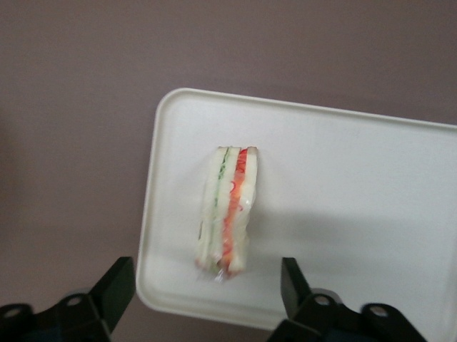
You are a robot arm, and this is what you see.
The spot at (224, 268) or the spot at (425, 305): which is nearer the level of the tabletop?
the spot at (425, 305)

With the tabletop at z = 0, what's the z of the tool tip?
16.6 cm

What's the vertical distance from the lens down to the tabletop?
32.5 cm

